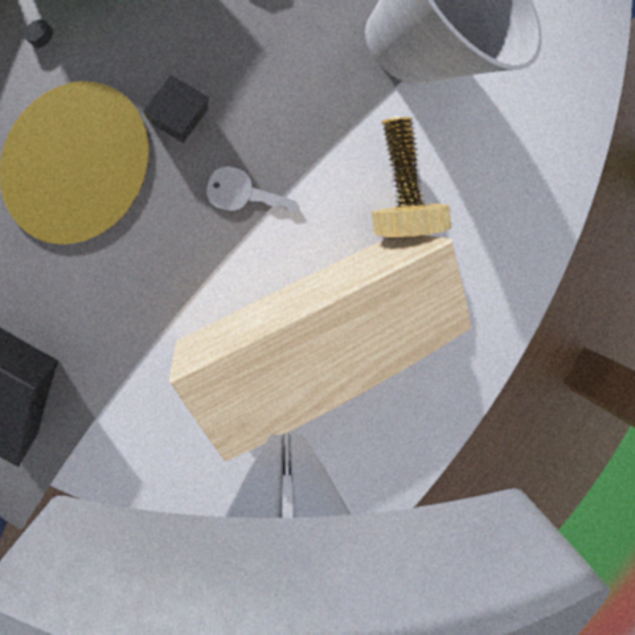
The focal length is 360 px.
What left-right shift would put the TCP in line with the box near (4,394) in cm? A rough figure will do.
16 cm left.
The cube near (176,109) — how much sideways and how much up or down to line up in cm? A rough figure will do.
5 cm left and 14 cm up.
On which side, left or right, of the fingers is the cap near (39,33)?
Left.
